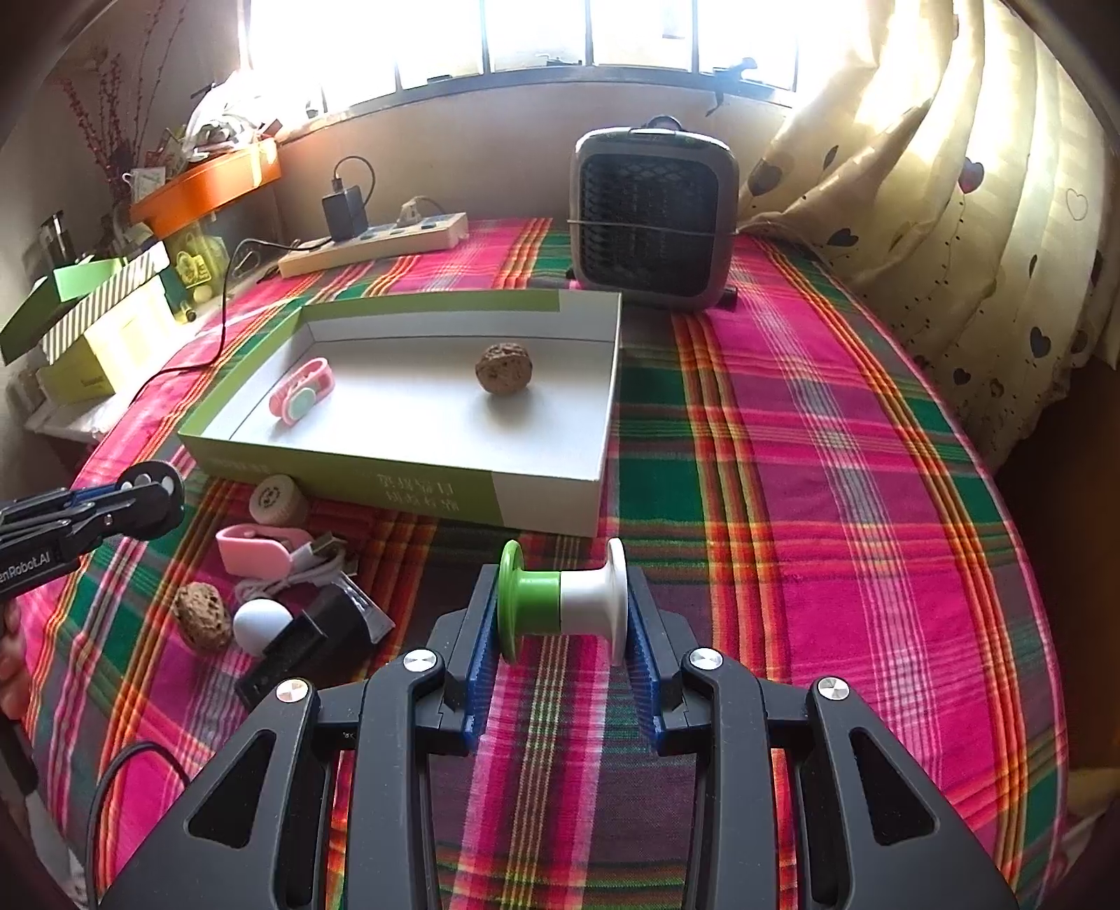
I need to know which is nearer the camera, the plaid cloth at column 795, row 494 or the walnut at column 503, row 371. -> The plaid cloth.
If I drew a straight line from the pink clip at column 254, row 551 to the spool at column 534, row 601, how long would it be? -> Approximately 12.7cm.
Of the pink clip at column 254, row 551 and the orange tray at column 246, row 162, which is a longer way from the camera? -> The farther one is the orange tray.
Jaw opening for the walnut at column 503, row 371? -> roughly 3.0cm
